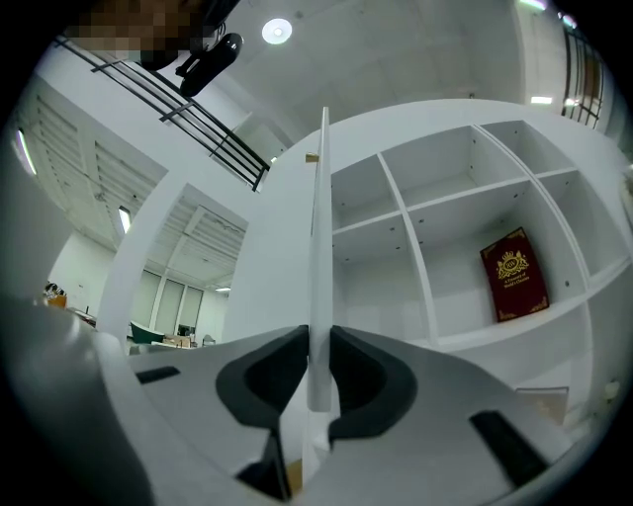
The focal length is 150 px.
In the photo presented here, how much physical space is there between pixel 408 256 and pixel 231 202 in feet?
5.79

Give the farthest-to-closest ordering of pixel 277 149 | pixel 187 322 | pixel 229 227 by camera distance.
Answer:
1. pixel 187 322
2. pixel 277 149
3. pixel 229 227

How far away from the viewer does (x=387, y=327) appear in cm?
45.9

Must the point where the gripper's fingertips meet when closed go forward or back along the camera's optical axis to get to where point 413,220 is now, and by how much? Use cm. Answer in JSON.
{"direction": "forward", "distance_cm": 26.8}

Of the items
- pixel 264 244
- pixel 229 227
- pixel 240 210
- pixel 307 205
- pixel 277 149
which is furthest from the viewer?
pixel 277 149

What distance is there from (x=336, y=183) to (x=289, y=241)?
0.53m

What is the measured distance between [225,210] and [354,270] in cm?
156.6

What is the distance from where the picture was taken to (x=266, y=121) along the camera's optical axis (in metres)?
2.72

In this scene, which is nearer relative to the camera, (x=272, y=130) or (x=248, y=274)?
(x=248, y=274)

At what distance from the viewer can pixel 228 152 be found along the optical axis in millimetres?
1807

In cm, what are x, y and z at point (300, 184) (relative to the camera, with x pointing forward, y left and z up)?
(132.0, 17.3, 62.9)

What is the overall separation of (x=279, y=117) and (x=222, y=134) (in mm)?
1847

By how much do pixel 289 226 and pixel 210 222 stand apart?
1709 mm

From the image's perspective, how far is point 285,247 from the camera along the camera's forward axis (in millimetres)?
1020

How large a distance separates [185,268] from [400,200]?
5.25 m

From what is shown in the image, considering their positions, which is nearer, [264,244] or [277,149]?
[264,244]

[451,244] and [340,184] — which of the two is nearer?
[451,244]

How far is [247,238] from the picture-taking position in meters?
1.50

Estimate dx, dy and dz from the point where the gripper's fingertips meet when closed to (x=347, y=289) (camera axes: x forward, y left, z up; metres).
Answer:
(0.502, -0.128, -0.105)

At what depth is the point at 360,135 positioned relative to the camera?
3.669ft

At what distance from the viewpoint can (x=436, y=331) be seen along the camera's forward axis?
20.7cm

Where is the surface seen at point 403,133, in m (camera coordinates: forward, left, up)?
(0.824, -0.606, 0.847)

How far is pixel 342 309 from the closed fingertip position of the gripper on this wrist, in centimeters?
47.2

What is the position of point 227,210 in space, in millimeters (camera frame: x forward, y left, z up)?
(1475, 1005, 460)

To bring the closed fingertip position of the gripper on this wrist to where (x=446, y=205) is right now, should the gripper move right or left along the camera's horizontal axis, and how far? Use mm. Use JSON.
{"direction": "right", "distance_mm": 339}

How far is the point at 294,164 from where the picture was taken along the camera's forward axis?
1681mm

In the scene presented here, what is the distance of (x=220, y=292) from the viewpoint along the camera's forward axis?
5.46 metres
